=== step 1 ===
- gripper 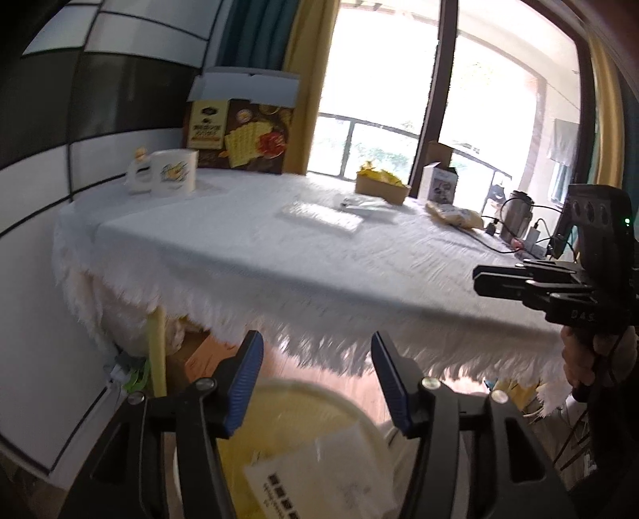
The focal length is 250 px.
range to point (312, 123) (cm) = 69.7
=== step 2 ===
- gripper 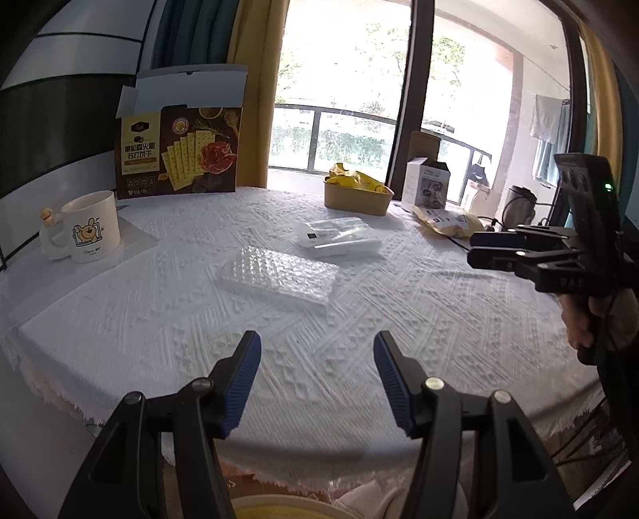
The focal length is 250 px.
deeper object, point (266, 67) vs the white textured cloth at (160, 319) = point (266, 67)
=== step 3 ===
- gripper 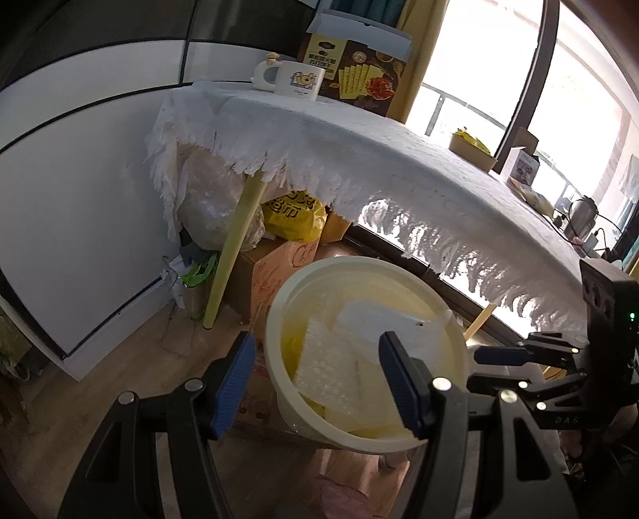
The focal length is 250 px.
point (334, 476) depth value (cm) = 52.1
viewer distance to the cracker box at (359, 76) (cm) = 56.7
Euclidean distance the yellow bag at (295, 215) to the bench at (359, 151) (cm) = 45.3
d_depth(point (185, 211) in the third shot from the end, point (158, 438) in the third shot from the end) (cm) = 27.6
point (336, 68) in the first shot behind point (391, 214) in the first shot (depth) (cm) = 132.6
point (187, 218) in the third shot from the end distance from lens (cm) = 31.4
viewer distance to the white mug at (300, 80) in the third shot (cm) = 37.5
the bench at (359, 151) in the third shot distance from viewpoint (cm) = 27.3
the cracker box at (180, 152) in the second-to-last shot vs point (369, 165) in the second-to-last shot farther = point (369, 165) in the second-to-last shot
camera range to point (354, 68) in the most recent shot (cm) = 55.3
